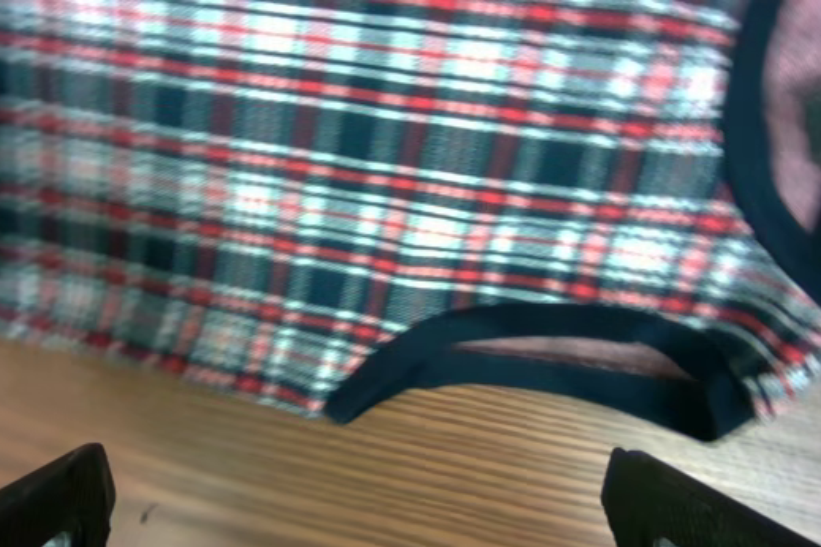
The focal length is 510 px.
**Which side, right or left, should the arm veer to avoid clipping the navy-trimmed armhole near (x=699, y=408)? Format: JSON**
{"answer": "left"}

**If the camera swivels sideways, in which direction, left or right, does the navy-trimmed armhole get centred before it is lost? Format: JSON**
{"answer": "right"}

